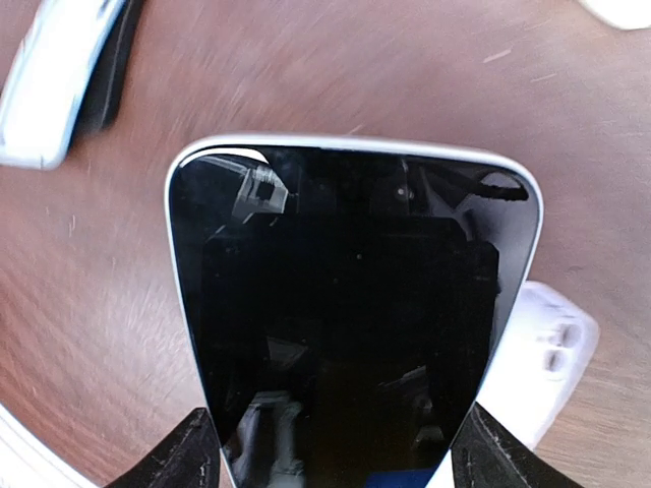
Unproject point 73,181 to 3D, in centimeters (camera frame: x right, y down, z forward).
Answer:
(-17.4, -4.1, 18.7)

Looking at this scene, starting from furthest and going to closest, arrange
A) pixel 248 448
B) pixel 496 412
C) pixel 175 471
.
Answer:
1. pixel 496 412
2. pixel 248 448
3. pixel 175 471

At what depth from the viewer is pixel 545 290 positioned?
0.185 metres

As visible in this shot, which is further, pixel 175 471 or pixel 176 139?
pixel 176 139

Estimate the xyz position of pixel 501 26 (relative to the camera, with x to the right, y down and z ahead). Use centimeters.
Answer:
(12.0, -15.0, 18.8)

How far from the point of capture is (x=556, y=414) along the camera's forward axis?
184 millimetres

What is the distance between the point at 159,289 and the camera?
0.610ft

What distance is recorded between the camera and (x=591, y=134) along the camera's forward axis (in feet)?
0.613

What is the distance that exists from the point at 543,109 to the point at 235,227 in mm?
216

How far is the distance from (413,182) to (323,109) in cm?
13.5

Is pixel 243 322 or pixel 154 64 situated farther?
pixel 154 64

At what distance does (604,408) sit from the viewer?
183 millimetres

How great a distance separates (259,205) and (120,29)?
227 mm

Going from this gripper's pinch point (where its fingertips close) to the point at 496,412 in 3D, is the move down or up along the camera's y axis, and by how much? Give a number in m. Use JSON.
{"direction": "down", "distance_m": 0.053}

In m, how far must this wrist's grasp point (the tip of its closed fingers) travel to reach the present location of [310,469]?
0.023

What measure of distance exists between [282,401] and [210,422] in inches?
0.94

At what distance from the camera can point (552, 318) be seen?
0.183m

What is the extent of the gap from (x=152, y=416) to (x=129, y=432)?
2.8 cm

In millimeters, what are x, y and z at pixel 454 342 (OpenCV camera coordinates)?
(32, 26, 82)

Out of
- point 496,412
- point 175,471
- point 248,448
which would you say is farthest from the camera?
point 496,412

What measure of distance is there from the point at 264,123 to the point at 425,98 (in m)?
0.095

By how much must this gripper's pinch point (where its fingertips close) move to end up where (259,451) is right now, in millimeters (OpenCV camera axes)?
(-24, 12, 2)

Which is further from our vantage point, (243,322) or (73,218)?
(73,218)

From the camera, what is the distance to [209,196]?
70mm

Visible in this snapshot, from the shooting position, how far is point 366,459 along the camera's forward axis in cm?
9.6

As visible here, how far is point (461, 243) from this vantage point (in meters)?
0.074

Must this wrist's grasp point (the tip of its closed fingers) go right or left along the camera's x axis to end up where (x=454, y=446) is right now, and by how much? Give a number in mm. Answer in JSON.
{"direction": "right", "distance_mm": 38}
